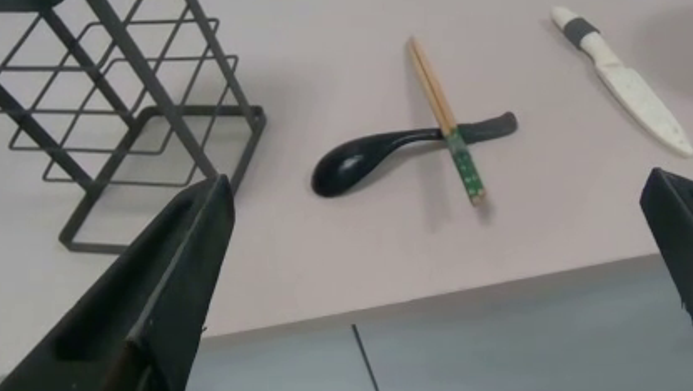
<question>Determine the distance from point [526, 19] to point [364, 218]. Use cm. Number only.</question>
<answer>28.5</answer>
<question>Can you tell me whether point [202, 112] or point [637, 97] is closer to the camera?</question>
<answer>point [637, 97]</answer>
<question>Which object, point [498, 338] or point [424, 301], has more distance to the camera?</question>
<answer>point [498, 338]</answer>
